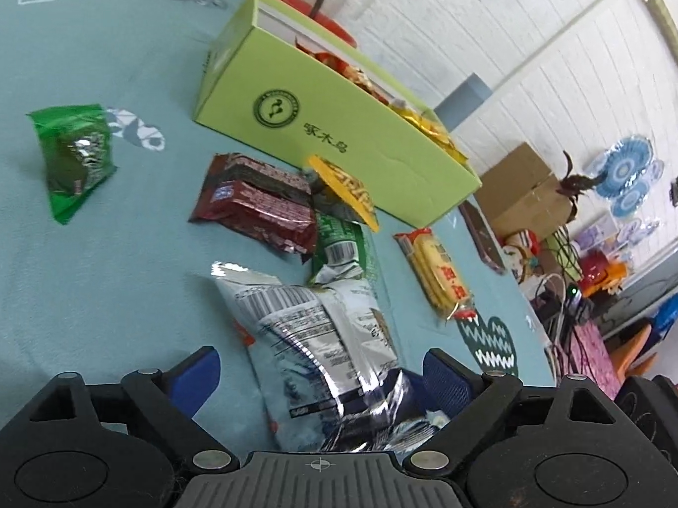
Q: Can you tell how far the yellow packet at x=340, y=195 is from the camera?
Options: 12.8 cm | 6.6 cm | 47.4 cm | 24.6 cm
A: 24.6 cm
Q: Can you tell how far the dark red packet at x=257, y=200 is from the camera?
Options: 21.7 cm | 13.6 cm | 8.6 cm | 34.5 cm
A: 21.7 cm
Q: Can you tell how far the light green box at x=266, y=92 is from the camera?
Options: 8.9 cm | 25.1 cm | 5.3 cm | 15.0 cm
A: 25.1 cm
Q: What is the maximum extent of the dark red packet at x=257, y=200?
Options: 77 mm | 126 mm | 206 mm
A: 77 mm
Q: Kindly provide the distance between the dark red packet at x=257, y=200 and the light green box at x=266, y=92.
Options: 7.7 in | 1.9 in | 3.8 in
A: 3.8 in
